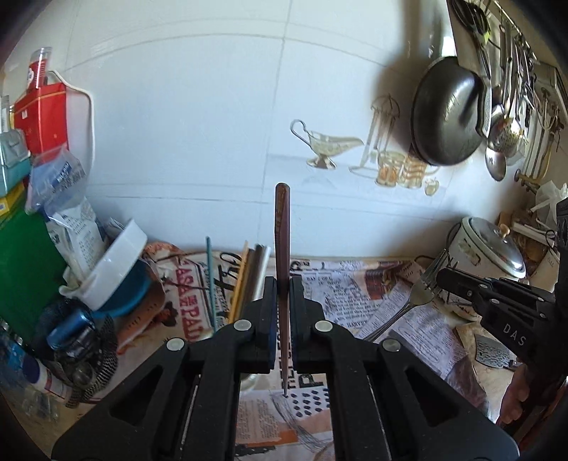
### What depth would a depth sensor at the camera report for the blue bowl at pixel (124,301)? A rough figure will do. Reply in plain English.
Its depth is about 29 cm.

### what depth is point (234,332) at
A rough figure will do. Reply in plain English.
Roughly 7 cm.

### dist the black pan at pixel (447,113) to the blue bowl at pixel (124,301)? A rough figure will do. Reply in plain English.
They're about 63 cm apart.

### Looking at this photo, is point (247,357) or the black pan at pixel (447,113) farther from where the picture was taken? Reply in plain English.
the black pan at pixel (447,113)

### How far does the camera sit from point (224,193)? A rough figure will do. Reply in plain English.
I'd estimate 38 cm.

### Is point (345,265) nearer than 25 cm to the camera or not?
No.

